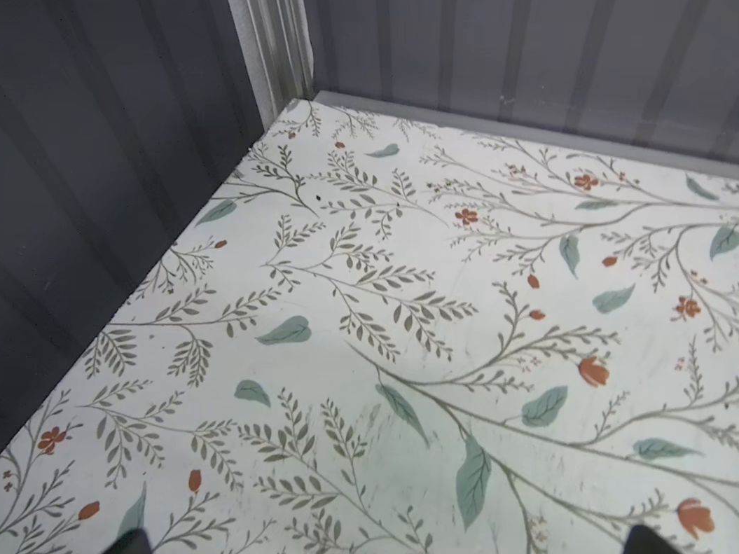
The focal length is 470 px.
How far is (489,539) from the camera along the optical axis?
0.207 meters

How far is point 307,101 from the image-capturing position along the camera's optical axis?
427 mm

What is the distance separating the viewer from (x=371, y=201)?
34.4 centimetres

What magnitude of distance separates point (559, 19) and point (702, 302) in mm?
215

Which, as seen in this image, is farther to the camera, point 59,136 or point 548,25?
point 548,25

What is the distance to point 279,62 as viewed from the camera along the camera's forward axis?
44.2 cm

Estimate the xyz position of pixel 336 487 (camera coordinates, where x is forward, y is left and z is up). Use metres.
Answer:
(0.226, 0.015, -0.095)

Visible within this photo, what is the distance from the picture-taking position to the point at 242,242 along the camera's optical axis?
32.8cm

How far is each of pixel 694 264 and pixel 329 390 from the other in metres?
0.234

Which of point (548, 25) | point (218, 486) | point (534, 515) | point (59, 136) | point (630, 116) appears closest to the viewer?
point (534, 515)

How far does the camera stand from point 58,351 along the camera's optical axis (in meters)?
0.312

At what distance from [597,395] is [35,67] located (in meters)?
0.344

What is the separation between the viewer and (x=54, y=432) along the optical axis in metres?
0.256

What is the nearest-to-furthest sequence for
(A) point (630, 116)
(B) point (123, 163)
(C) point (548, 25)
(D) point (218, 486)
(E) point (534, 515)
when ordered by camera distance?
(E) point (534, 515) < (D) point (218, 486) < (B) point (123, 163) < (C) point (548, 25) < (A) point (630, 116)

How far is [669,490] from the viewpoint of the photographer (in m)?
0.212

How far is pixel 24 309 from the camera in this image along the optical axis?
0.943 feet

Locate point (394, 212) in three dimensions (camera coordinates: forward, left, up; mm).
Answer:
(334, -18, 42)

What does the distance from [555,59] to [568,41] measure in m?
0.015

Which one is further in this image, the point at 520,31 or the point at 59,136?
the point at 520,31

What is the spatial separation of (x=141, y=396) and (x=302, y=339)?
9.2cm

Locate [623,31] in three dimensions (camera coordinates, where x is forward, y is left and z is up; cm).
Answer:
(33.7, -18.3, 16.5)

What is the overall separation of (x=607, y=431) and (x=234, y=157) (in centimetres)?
36.5

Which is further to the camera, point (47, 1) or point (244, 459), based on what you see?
point (47, 1)
